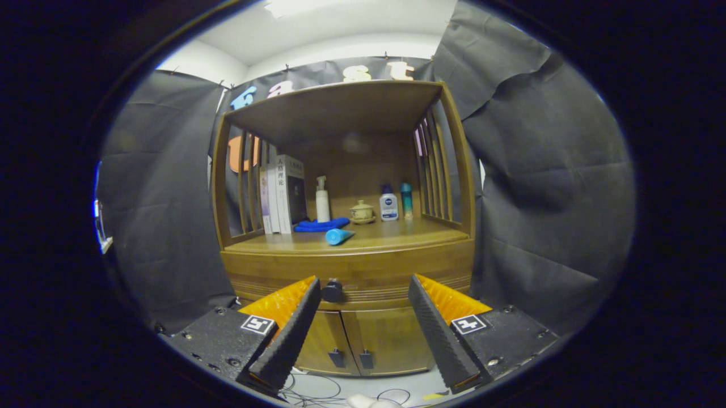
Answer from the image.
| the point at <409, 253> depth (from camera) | 293 millimeters |
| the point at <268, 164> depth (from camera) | 490 millimeters |
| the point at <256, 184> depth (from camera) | 498 millimeters |
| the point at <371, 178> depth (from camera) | 634 millimeters |
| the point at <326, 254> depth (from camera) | 298 millimeters |
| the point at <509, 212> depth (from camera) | 629 millimeters |
